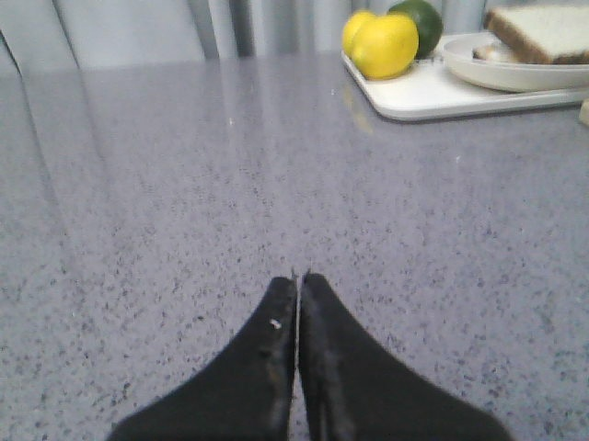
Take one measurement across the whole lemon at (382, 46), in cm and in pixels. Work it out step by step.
True size ≈ 7.3 cm
Edge pixels: (352, 46), (417, 46)
Size in pixels = 417 - 352 = 65 px
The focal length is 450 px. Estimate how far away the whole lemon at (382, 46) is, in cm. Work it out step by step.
Depth = focal length × true size / size in pixels = 450 × 7.3 / 65 = 50.5 cm
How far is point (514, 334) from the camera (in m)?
0.185
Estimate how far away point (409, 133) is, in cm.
37.6
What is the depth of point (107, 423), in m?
0.166
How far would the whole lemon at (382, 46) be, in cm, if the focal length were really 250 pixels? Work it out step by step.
Depth = focal length × true size / size in pixels = 250 × 7.3 / 65 = 28.1 cm
